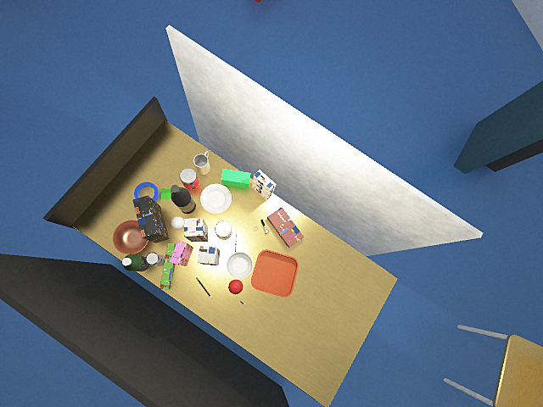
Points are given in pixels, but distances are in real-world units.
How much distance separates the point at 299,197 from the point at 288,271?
61.8 centimetres

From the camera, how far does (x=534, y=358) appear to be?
180.7cm

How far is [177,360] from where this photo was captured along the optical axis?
130.1 cm

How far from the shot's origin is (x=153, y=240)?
133.8 cm

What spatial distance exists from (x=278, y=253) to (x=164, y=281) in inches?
20.21

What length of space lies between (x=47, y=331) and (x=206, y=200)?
0.770 metres

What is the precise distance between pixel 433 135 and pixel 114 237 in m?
2.492

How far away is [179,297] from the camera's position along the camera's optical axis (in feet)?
4.520

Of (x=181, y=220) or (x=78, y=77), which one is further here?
(x=78, y=77)

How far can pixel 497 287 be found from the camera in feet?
7.752

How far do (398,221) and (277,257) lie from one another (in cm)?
57.5

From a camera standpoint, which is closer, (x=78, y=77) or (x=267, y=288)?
(x=267, y=288)

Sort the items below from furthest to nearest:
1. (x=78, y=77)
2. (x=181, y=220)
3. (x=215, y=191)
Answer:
(x=78, y=77) > (x=215, y=191) > (x=181, y=220)

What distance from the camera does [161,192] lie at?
1.474 m

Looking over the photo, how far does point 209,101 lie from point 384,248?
1262 millimetres

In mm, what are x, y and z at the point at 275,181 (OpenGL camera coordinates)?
(24, 136, -1964)

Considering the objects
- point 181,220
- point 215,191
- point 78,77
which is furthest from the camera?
point 78,77

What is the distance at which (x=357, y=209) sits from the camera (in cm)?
156.5

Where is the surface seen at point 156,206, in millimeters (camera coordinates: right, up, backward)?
(-501, -13, -1363)

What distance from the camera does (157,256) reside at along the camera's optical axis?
1.279 metres

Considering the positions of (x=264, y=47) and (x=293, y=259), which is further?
(x=264, y=47)

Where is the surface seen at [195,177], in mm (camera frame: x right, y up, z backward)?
(-340, 116, -1398)

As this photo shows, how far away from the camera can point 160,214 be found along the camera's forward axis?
1400 mm
